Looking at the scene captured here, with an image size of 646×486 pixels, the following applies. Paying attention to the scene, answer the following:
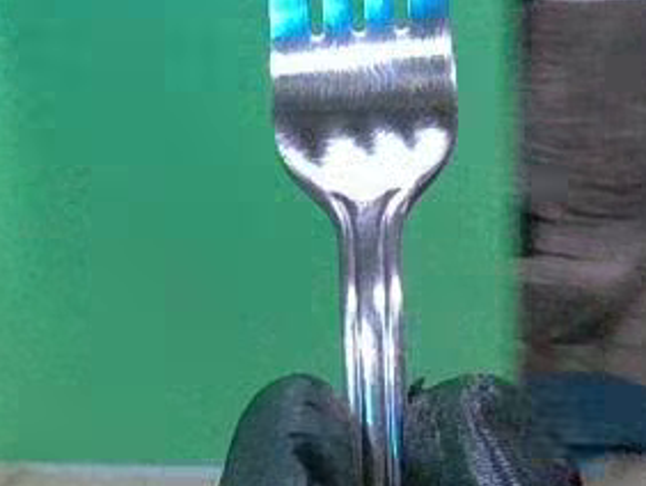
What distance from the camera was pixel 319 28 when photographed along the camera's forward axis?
119mm

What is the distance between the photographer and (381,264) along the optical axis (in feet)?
0.353

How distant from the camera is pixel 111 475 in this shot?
1.717 feet

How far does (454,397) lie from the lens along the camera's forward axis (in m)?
0.094

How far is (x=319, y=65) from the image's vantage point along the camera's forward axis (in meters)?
0.116

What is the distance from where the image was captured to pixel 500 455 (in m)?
0.077
